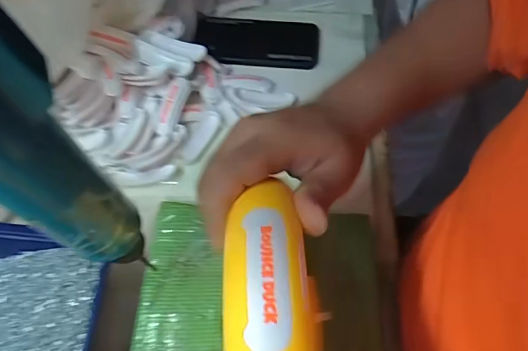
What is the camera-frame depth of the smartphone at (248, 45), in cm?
51.2
